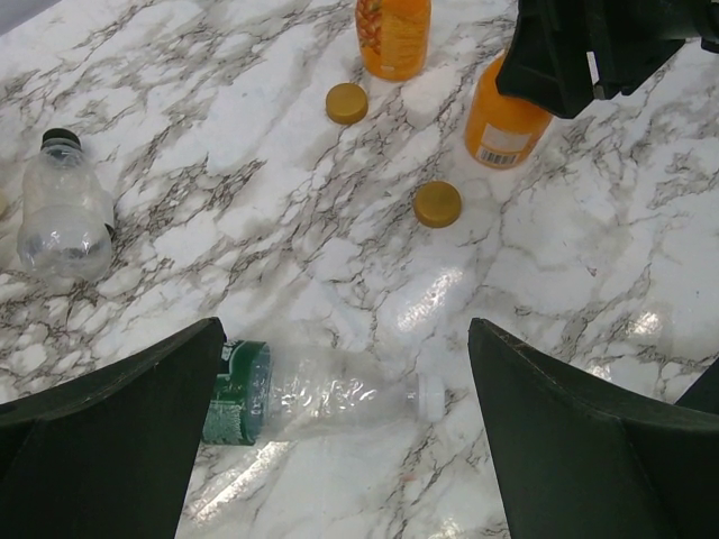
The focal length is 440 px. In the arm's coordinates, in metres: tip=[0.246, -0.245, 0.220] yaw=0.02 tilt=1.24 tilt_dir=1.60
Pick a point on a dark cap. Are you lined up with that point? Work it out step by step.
Dark cap: pixel (60, 134)
Spot straight below the gripper: (365, 387)
Gap right in the picture ~ -0.277 m
Gap up in the picture ~ 0.227 m
Picture right, in the arm's axes = (cos(yaw), sin(yaw)) = (cos(0.02), sin(0.02)) = (1.000, 0.020)
Picture up, in the arm's axes = (-sin(yaw), cos(yaw)) = (-0.020, 1.000)
Move = gap right * picture right + gap up * picture up = -0.277 * (1.000, 0.020) + 0.227 * (-0.020, 1.000) = (-0.282, 0.221) m
Target = tip + move = (0.246, -0.245) + (-0.282, 0.221) = (-0.036, -0.024) m
Distance to move = sqrt((-0.282)**2 + 0.221**2) = 0.358 m
Lined up (within 0.02 m)? 0.358 >= 0.02, so no
